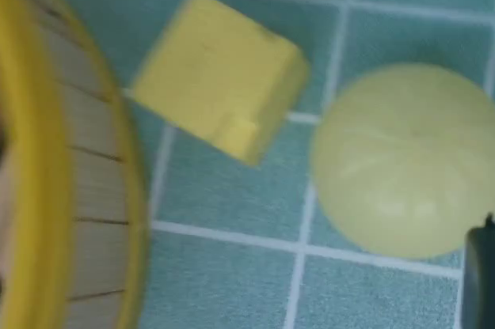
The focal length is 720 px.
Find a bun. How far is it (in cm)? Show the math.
Position in the image: (412, 159)
Endpoints: (335, 227), (486, 92)
Size in the image = √((486 - 335)² + (227 - 92)²) = 203 px
Real size ≈ 5.3 cm
Depth = focal length · real size / size in the image = 720 · 5.3 / 203 = 18.8 cm
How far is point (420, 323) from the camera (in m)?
0.203
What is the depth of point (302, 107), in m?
0.221
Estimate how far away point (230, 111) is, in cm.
18.6
